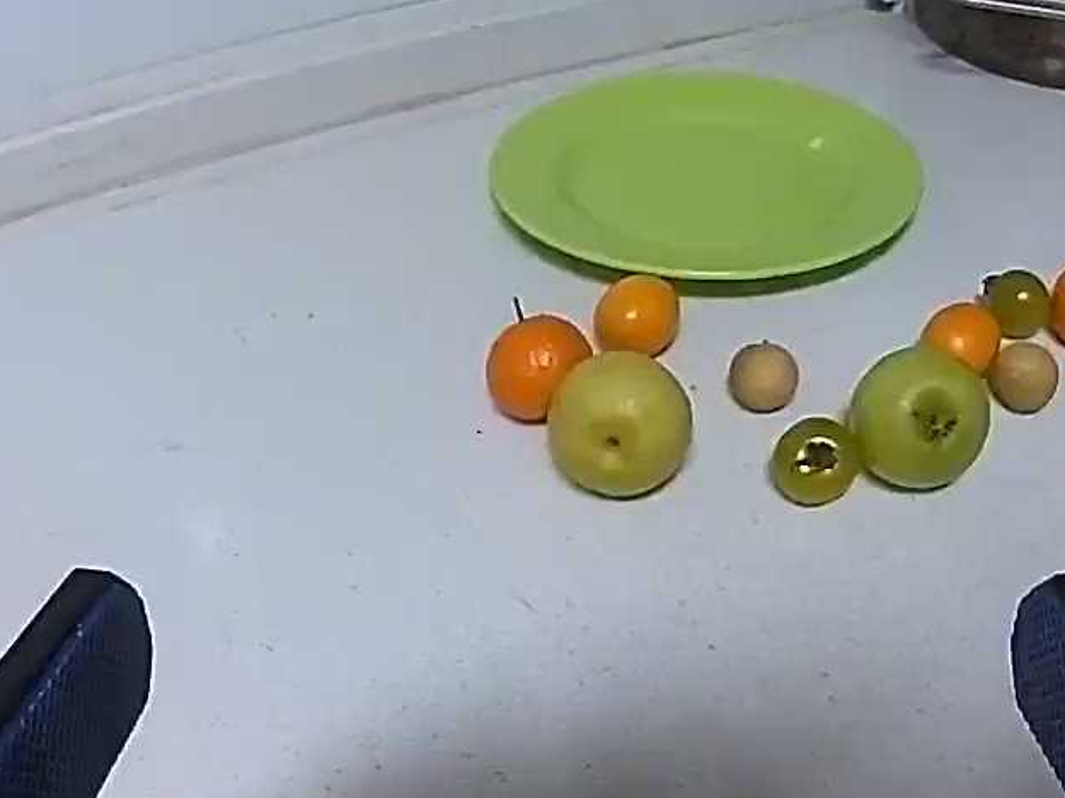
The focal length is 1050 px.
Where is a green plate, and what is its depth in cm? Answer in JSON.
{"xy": [682, 174], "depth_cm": 55.2}
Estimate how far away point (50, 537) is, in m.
0.35
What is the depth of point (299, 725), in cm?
28.3
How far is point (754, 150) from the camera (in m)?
0.57
